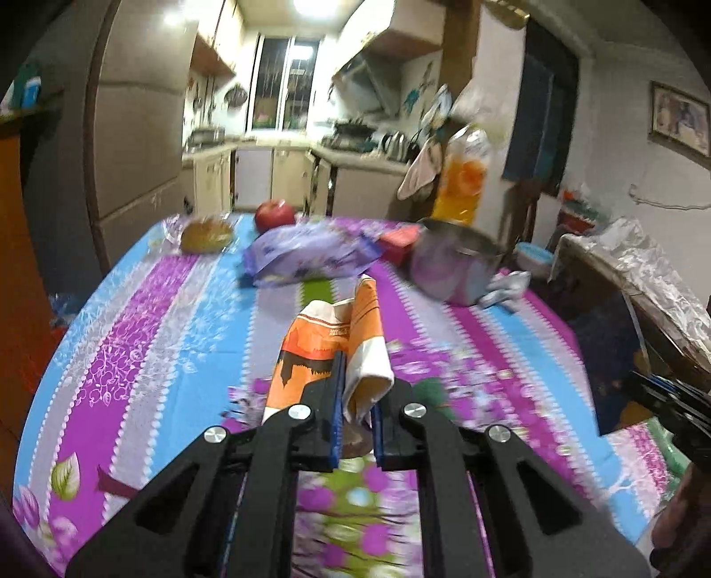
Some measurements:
As far as I can tell, the spot at pixel (300, 483) is 155 mm from the camera.
Comparing the spot at pixel (551, 363) and the spot at pixel (191, 148), the more distant object is the spot at pixel (191, 148).
In the comparison between the spot at pixel (246, 277) and the spot at pixel (546, 258), the closer to the camera is the spot at pixel (246, 277).
The spot at pixel (300, 483) and the spot at pixel (246, 277) sit about 282 mm from each other.
Comparing the spot at pixel (266, 135) and the spot at pixel (341, 269), the smaller distance from the camera belongs to the spot at pixel (341, 269).
The 3D distance between the spot at pixel (191, 148) and the spot at pixel (266, 135) comes to 1047 mm.
The actual distance between the spot at pixel (546, 258) and the spot at pixel (341, 269) is close to 1432 mm.
